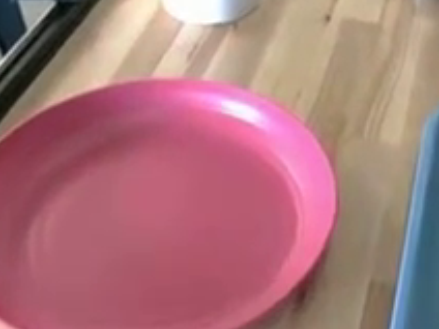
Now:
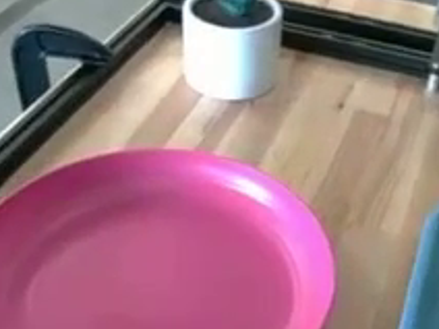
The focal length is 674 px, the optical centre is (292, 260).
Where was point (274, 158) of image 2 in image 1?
[264, 78]
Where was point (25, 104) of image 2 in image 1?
[3, 50]
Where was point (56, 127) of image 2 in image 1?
[37, 71]
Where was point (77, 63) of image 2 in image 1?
[51, 2]
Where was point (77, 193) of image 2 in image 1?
[65, 135]
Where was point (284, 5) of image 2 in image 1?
out of view
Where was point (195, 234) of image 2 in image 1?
[190, 164]
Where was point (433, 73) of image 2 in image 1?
out of view
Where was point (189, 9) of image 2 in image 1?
out of view
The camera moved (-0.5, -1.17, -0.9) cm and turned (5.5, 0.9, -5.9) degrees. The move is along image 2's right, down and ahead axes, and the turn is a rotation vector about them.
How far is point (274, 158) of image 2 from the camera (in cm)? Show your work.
Match in image 1: (264, 78)
Lens distortion: small
With the camera's turn undone = (264, 78) rotated by (-5.5, -0.9, 5.9) degrees = (269, 143)
Disparity in y = 143 − 158 = -15 px
Pixels from centre = 143 − 260 = -117 px
Depth = (focal length × move down − pixels from centre × move ahead) ÷ disparity = (674 × (-1.17) − (-117) × (-0.9)) ÷ (-15) = (-788.58 − 105.3) ÷ (-15) = -893.88 ÷ (-15) = 59.6 cm
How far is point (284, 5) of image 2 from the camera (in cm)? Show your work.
Match in image 1: out of view, so can't triangulate
Estimated depth ≈ 79.4 cm
